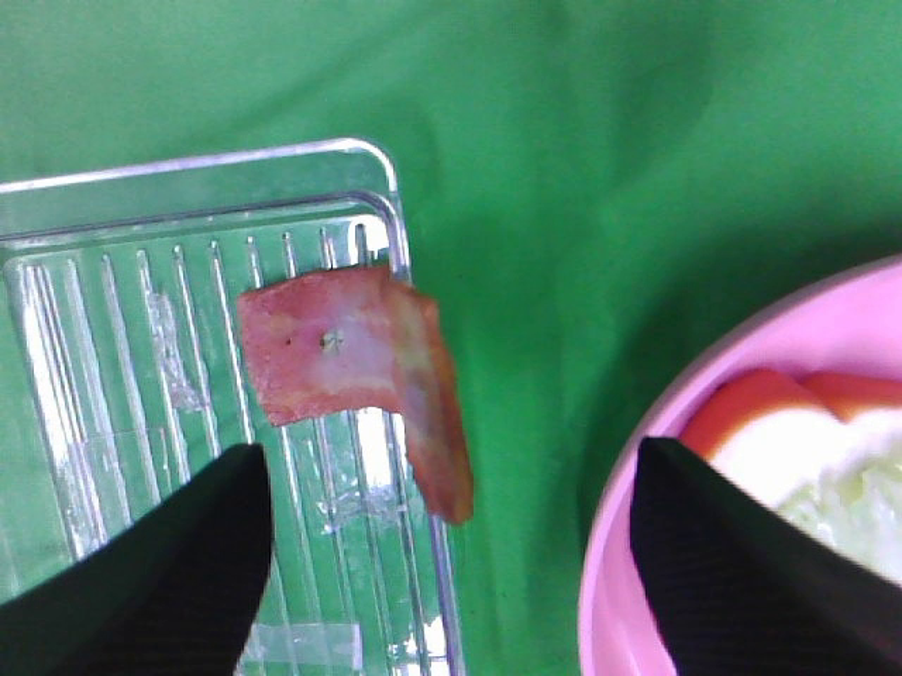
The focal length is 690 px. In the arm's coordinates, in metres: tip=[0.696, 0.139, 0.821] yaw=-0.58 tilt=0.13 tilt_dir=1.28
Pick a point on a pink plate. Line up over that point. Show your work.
Pink plate: pixel (837, 324)
Spot straight below the gripper: (448, 472)
Offset right in the picture ≈ 0.103 m
Offset up in the picture ≈ 0.012 m
Picture right, in the arm's axes = (cos(yaw), sin(yaw)) = (cos(-0.58), sin(-0.58)) = (0.836, -0.548)
Picture up, in the arm's axes = (-sin(yaw), cos(yaw)) = (0.548, 0.836)
Move = offset right × picture right + offset up × picture up = 0.103 × (0.836, -0.548) + 0.012 × (0.548, 0.836) = (0.093, -0.046) m
New position = tip + move = (0.696, 0.139) + (0.093, -0.046) = (0.789, 0.093) m
Length of the move = √(0.093² + (-0.046)²) = 0.104 m
Lined up to begin with (within 0.02 m)? 0.104 ≥ 0.02, so no
